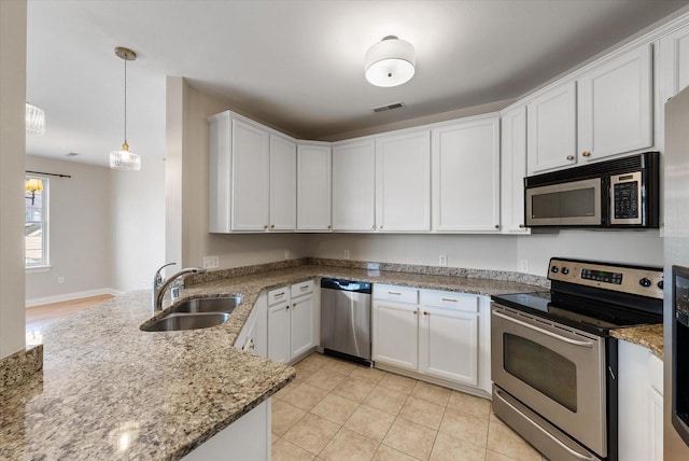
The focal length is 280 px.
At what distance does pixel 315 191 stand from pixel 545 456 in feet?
9.58

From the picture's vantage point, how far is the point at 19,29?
32.7 inches

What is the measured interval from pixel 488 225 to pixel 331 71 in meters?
1.89

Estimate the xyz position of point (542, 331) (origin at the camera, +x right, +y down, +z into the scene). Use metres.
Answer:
(1.21, 0.61, 1.72)

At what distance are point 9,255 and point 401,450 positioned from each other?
210 centimetres

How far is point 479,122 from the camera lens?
8.43 feet

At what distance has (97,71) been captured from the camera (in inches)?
90.8

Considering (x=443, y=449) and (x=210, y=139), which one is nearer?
(x=443, y=449)

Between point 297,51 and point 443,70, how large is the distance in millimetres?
1150

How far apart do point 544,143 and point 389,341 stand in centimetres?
211

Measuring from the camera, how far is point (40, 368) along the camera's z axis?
929 mm

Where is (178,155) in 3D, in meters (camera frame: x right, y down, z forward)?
(-1.41, -0.63, 2.38)

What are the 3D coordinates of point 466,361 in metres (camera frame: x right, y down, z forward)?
(1.02, 1.09, 2.34)

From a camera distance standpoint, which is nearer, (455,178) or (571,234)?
(571,234)

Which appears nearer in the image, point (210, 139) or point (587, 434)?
point (587, 434)

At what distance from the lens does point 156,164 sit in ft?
17.2

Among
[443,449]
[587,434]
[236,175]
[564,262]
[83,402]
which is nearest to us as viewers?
[83,402]

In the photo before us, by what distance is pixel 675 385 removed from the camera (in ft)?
3.27

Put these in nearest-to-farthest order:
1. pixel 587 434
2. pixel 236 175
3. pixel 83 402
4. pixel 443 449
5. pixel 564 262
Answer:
pixel 83 402 → pixel 587 434 → pixel 443 449 → pixel 564 262 → pixel 236 175

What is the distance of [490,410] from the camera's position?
216 cm

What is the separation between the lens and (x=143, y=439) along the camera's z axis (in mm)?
634

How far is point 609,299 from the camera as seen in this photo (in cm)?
182

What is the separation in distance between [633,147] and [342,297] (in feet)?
7.98
